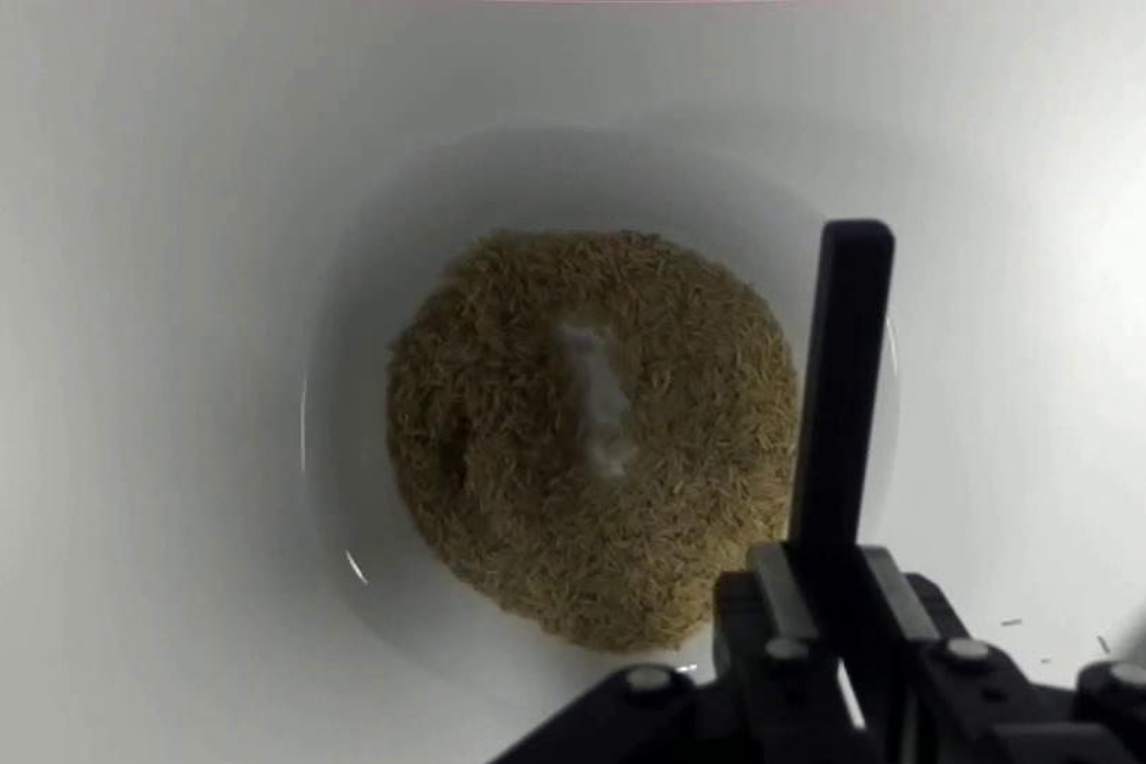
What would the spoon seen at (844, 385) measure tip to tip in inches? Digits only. 2.2
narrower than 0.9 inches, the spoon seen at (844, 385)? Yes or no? Yes
